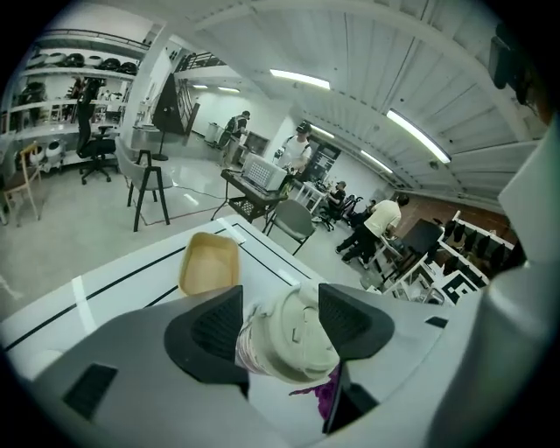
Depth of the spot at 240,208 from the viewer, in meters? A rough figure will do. 1.55 meters
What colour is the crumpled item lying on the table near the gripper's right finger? Purple
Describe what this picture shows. A gripper with black fingers is around a lidded cup above a white table, with several people, chairs and equipment in a large workshop behind it.
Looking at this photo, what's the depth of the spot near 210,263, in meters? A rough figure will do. 0.29 meters
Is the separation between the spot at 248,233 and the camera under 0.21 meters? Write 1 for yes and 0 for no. 0
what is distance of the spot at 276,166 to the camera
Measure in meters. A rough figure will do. 1.44 meters
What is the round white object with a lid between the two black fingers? It looks like a disposable cup with a white lid.
